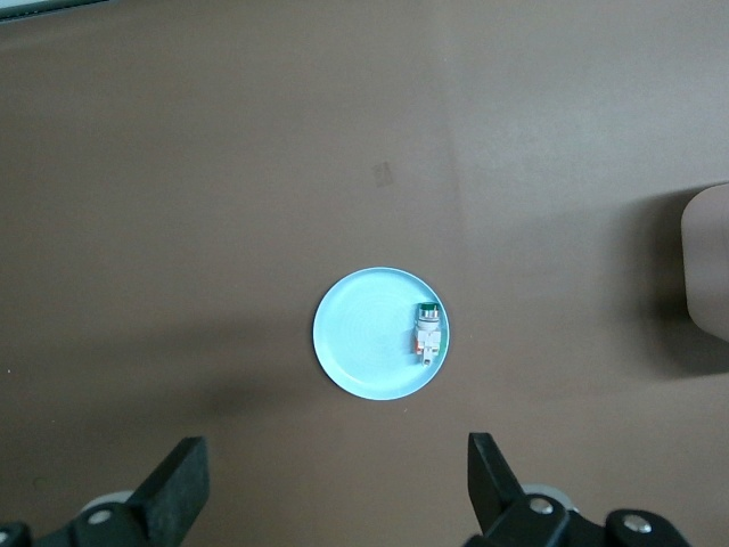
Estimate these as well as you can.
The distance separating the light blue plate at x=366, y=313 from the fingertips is 446mm.
